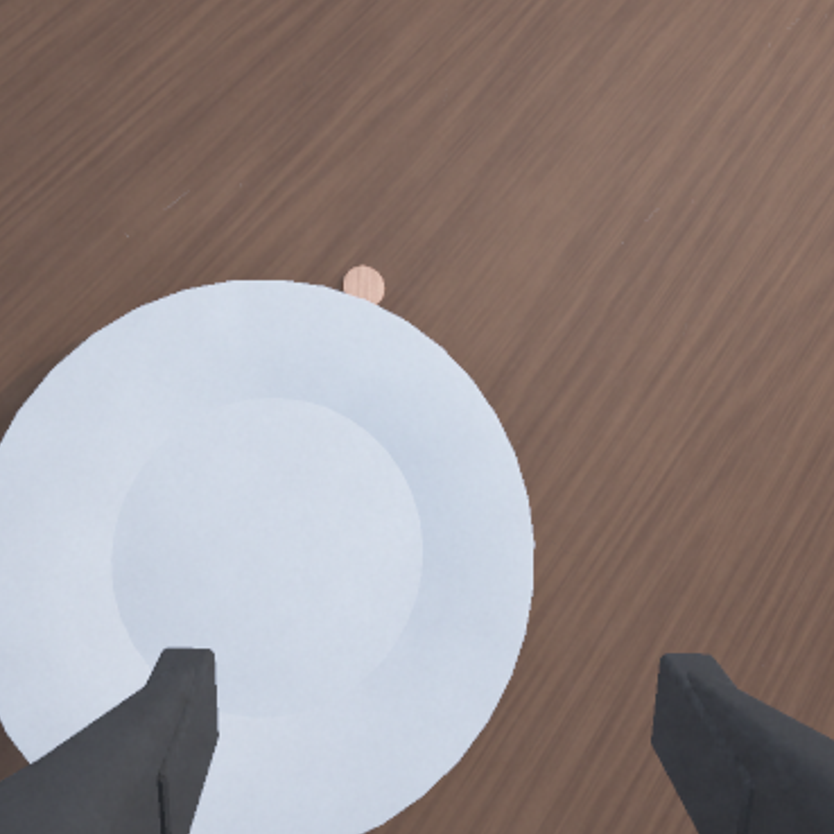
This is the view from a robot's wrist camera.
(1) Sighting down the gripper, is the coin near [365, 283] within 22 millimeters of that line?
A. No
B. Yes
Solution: A
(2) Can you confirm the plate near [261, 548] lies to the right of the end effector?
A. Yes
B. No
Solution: B
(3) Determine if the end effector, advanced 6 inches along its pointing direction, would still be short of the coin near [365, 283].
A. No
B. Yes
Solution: B
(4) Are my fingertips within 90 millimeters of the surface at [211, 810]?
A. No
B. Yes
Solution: A
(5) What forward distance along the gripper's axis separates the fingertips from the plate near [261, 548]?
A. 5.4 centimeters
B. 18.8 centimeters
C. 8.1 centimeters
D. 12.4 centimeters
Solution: B
